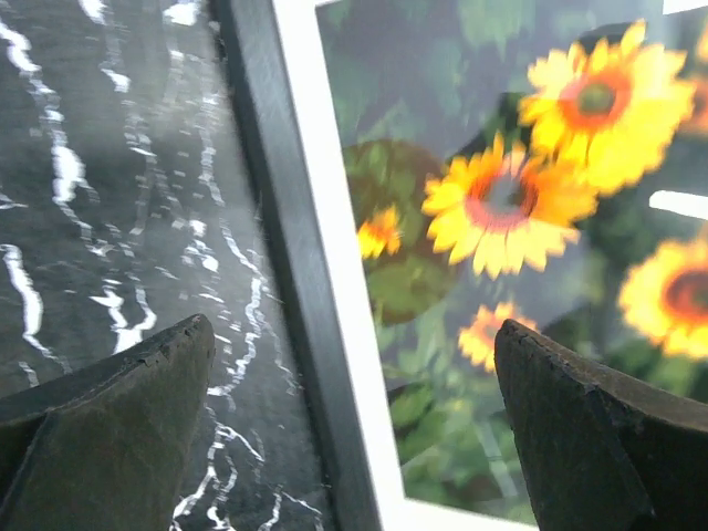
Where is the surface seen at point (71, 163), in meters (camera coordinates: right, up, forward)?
(-0.142, 0.051, 0.241)

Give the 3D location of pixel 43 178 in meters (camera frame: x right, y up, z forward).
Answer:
(-0.155, 0.043, 0.239)

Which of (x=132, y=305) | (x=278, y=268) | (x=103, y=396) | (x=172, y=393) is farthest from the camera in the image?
(x=278, y=268)

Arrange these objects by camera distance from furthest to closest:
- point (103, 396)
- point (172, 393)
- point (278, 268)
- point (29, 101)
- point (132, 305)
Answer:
point (278, 268) > point (132, 305) > point (29, 101) > point (172, 393) > point (103, 396)

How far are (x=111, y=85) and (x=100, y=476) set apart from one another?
8.42 inches

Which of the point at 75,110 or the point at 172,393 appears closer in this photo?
the point at 172,393

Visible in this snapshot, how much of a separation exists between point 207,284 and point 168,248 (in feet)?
0.10

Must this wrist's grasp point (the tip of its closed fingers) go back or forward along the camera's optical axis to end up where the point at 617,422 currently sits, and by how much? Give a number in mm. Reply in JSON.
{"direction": "back", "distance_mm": 71}

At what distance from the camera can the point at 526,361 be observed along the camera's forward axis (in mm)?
122

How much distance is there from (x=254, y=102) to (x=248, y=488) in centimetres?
24.7

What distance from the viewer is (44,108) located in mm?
232

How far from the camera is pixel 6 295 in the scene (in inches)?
9.64

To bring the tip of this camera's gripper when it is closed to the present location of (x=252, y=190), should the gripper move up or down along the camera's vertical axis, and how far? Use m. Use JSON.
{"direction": "up", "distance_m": 0.062}

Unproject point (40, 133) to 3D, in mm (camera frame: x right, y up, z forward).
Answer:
(-153, 65, 234)

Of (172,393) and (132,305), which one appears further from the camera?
(132,305)

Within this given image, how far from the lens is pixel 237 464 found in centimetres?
31.3

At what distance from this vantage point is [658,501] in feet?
0.22

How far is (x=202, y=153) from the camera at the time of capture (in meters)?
0.26

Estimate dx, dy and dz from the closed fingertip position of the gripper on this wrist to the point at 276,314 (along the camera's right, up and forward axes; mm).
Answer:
(-48, -11, 148)

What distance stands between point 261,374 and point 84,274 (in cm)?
11.7

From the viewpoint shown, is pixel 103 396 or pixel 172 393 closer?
pixel 103 396

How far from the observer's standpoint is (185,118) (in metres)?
0.25

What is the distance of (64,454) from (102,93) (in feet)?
0.71

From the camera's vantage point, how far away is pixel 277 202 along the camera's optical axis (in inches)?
11.09

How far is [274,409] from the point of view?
31.4 cm

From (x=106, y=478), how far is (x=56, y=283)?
20.0cm

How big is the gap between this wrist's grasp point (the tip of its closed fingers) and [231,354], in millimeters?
167
